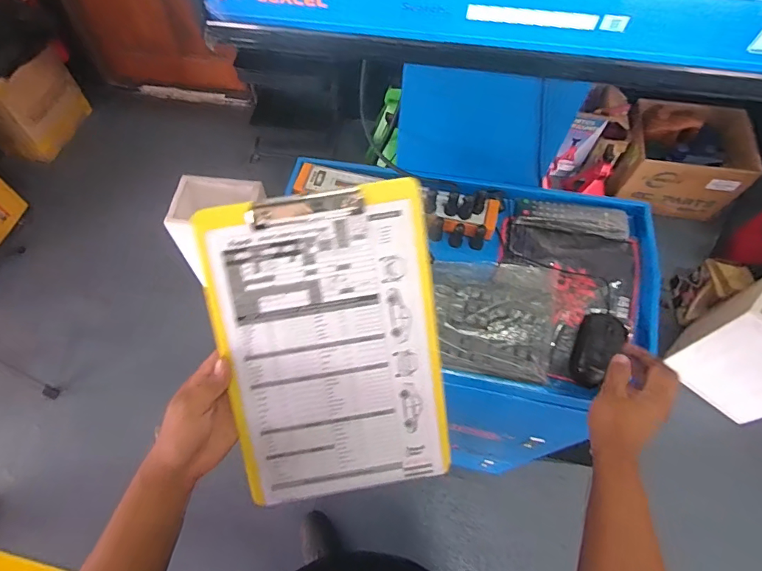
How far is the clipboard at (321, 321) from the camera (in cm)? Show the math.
Edge pixels: (304, 196), (354, 490)
True span ≈ 32.6 cm
Span in the image = √((354 - 304)² + (490 - 196)²) = 298 px
Focal length ≈ 440 px
Distance from the camera = focal length · true span / span in the image = 440 · 32.6 / 298 = 48.1 cm
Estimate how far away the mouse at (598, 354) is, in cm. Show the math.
Edge pixels: (614, 315), (574, 383)
True span ≈ 11.5 cm
Span in the image = √((614 - 574)² + (383 - 315)²) = 79 px
Distance from the camera = focal length · true span / span in the image = 440 · 11.5 / 79 = 64.1 cm
